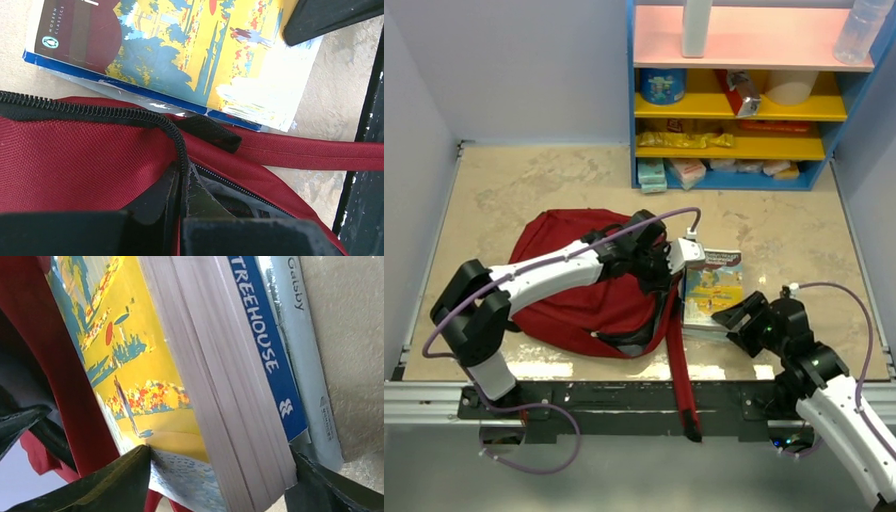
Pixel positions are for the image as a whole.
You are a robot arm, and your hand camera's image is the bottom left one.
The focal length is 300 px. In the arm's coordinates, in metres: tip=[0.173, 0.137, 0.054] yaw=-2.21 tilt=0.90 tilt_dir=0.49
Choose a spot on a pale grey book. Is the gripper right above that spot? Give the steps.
Pale grey book: pixel (302, 320)
Where the gripper would land: (214, 452)
Error right in the picture: about 0.018 m
Error up in the picture: about 0.062 m
Picture right, in the arm's axes = (cos(yaw), sin(yaw)) = (cos(-2.21), sin(-2.21)) = (-0.597, -0.803)
Picture up, in the arm's axes = (-sin(yaw), cos(yaw)) = (0.803, -0.597)
Move = error right * picture right + error up * picture up = 0.018 * (-0.597, -0.803) + 0.062 * (0.803, -0.597) = (0.039, -0.051) m
New position = tip + move = (0.173, 0.137) + (0.039, -0.051) = (0.212, 0.086) m
Distance to move = sqrt(0.039^2 + (-0.051)^2) = 0.064 m
Lined up (within 0.02 m)? 0.064 >= 0.02, so no
